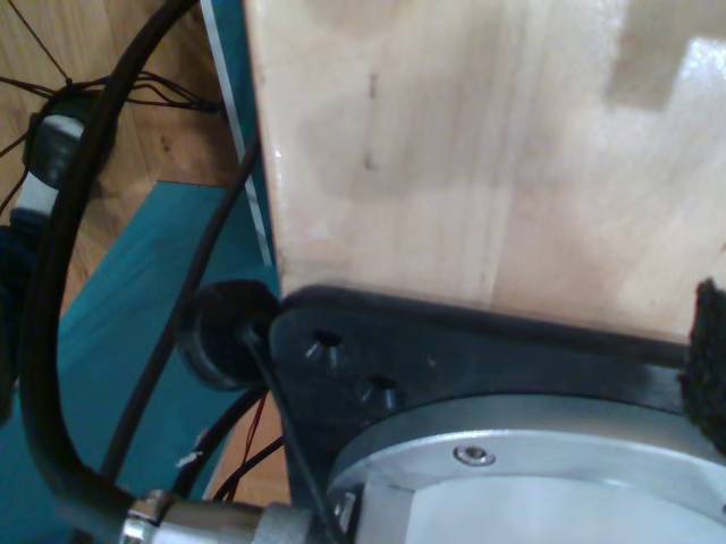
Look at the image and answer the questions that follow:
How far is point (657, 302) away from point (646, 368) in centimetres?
1.3

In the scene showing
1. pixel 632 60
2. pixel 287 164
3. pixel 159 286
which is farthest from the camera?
pixel 159 286

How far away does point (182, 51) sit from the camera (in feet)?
3.029

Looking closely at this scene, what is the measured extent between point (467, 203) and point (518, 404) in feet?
0.146

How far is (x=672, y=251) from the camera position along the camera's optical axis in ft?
0.362

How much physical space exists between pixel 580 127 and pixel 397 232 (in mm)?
35

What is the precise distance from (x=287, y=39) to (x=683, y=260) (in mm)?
70

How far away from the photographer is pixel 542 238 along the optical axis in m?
0.114

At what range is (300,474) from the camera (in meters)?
0.172

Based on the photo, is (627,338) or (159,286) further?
(159,286)

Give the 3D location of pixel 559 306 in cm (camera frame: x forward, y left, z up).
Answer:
(12.4, -3.6, -0.5)

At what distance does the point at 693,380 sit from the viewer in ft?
0.417

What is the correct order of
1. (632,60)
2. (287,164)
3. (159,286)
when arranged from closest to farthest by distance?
(632,60) < (287,164) < (159,286)

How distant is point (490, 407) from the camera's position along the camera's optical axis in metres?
0.135

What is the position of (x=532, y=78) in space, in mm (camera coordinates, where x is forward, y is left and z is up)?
(95, -23, 27)

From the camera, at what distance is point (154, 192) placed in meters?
1.134

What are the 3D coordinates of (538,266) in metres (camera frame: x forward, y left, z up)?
(0.119, -0.030, 0.002)

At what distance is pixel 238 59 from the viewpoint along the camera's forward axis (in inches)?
29.32

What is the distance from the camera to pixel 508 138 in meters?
0.102

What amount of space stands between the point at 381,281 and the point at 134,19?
87.8 cm

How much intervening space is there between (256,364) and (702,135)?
0.315 feet

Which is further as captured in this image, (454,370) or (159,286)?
(159,286)

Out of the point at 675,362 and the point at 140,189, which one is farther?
the point at 140,189
